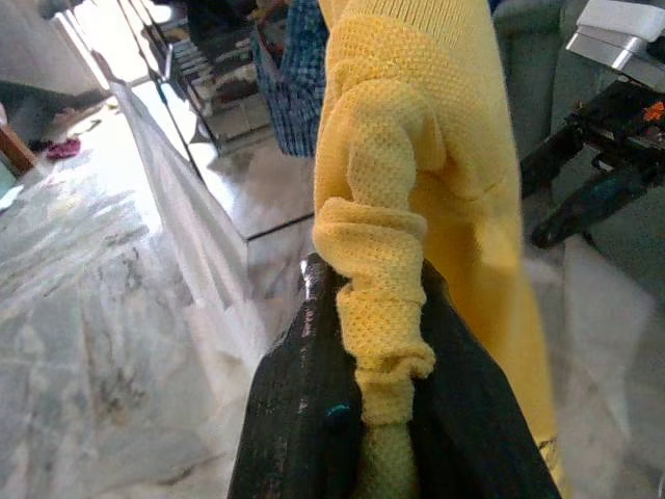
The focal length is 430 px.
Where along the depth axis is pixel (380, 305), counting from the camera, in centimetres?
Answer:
I'd estimate 6.2 centimetres.
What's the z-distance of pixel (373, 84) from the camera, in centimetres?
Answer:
The depth is 7.0 centimetres.
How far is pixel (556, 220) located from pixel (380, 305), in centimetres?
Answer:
They're about 22.9 centimetres apart.
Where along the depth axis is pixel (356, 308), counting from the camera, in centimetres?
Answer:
It's about 6.3 centimetres away.
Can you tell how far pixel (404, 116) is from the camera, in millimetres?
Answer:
It's about 69 millimetres away.
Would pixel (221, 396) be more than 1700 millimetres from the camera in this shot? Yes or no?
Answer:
no
